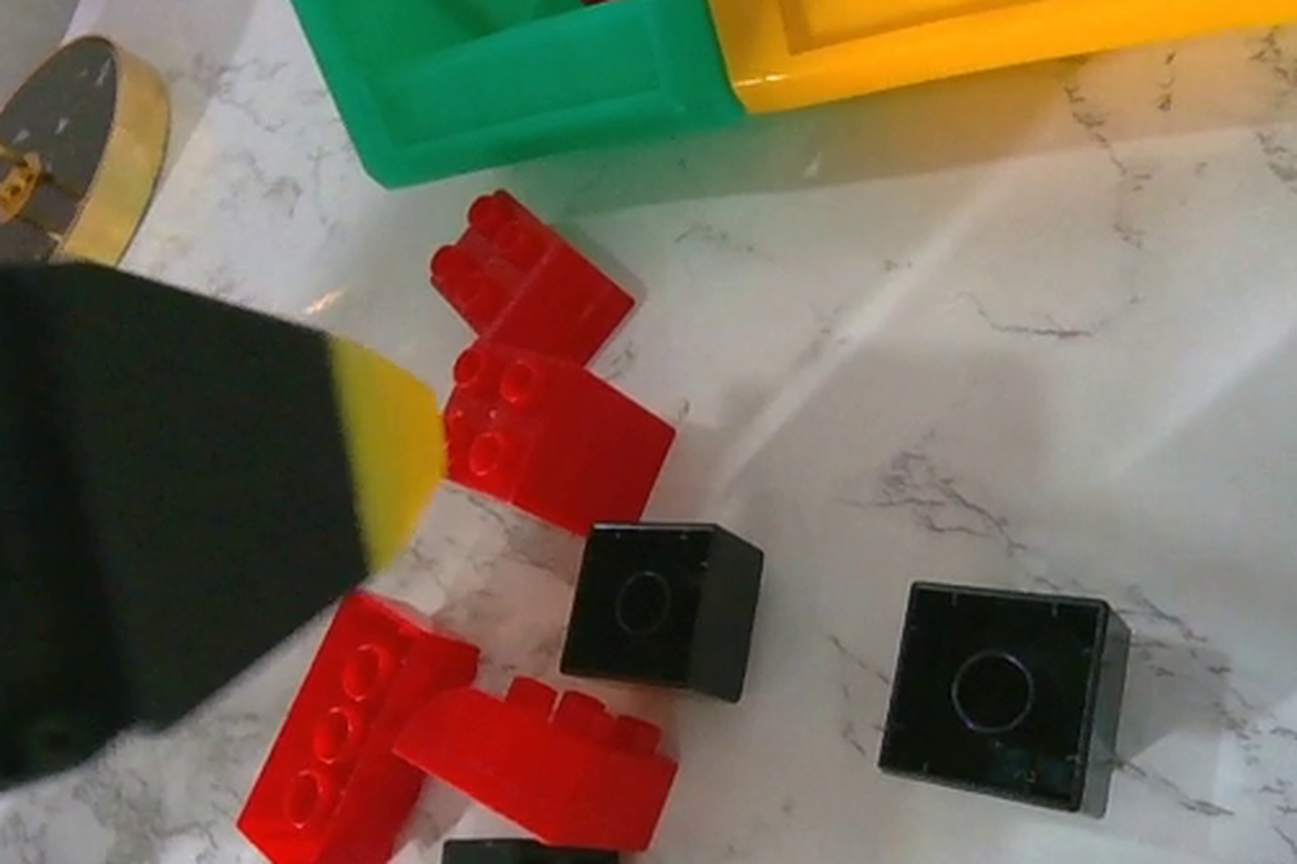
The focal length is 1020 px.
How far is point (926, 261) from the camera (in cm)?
21.2
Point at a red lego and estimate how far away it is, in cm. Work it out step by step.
Location: (331, 798)
Endpoints: (286, 718), (421, 782)
Apparent size = sqrt((421 - 286)^2 + (782 - 718)^2) = 149 px
Actual size ≈ 3.6 cm
Depth = focal length * actual size / apparent size = 1020 * 3.6 / 149 = 24.6 cm
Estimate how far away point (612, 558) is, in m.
0.203
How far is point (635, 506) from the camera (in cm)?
23.0
